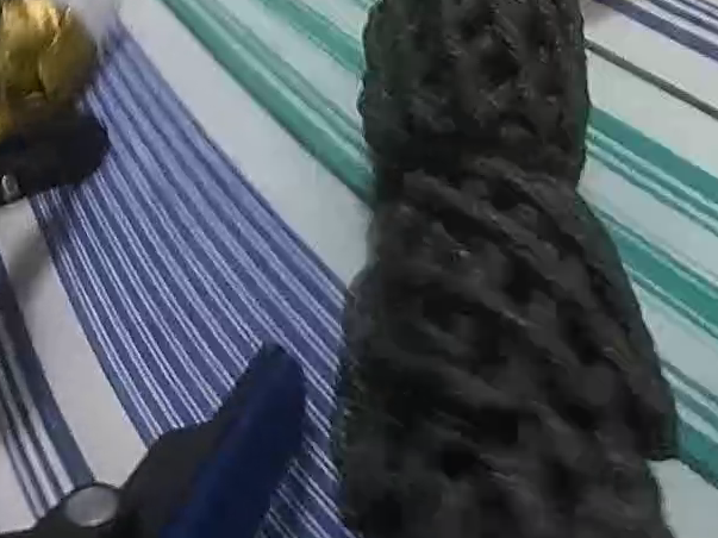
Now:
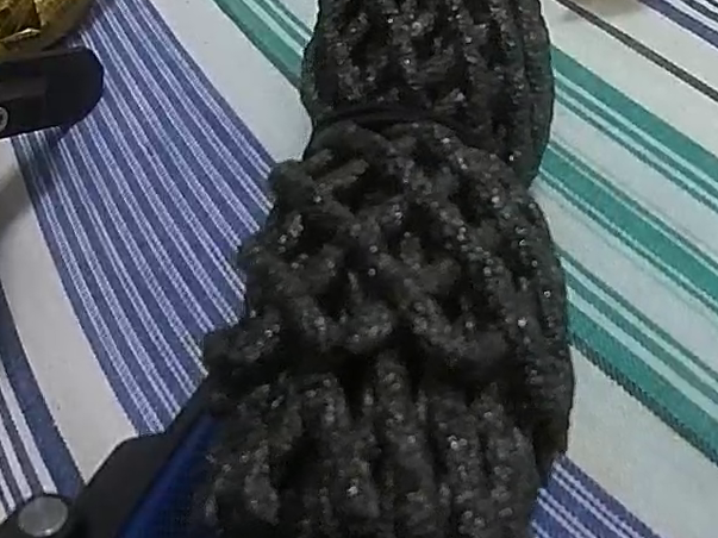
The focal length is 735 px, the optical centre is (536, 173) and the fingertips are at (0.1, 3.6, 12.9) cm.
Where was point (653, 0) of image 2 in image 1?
[621, 5]
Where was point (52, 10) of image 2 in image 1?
[55, 75]
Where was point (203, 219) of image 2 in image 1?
[205, 262]
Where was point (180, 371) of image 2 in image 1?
[196, 411]
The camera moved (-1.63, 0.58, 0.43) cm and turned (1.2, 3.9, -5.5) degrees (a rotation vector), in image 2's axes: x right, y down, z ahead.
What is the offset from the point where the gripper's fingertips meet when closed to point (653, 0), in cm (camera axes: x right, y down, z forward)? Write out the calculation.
Same point in image 1: (621, 5)
Lens distortion: small
With the camera's turn undone = (621, 5) rotated by (-1.2, -3.9, 5.5) degrees = (585, 29)
Shift in x = 585 - 653 = -68 px
Pixels from centre = 585 - 536 = 49 px
Depth = (focal length · move right - pixels from centre · move ahead) / shift = (735 · (-1.63) - 49 · 0.43) / (-68) = (-1198.05 - 21.07) / (-68) = -1219.12 / (-68) = 17.9 cm
Right of the camera = (x - centre x) · depth / focal length = (653 - 536) · 17.9 / 735 = 2.8 cm
Down from the camera = (y - centre y) · depth / focal length = (0 - 173) · 17.9 / 735 = -4.2 cm
Offset = (right, down, depth) - fingertips = (2.8, -4.2, 17.9) - (0.1, 3.6, 12.9) = (2.7, -7.8, 5.0) cm
Between the fingers? no
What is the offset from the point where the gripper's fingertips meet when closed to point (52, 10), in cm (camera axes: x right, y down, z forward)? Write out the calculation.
Same point in image 1: (55, 75)
Lens distortion: large, but it mostly cancels out here
With the camera's turn undone = (55, 75) rotated by (-1.2, -3.9, 5.5) degrees = (-6, 36)
Shift in x = -6 - 52 = -58 px
Pixels from centre = -6 - 536 = -542 px
Depth = (focal length · move right - pixels from centre · move ahead) / shift = (735 · (-1.63) - (-542) · 0.43) / (-58) = (-1198.05 - (-233.06)) / (-58) = -964.99 / (-58) = 16.6 cm
Right of the camera ≈ -13.2 cm
Down from the camera ≈ -4.5 cm
Offset = (right, down, depth) - fingertips = (-13.2, -4.5, 16.6) - (0.1, 3.6, 12.9) = (-13.3, -8.1, 3.7) cm
Between the fingers? no
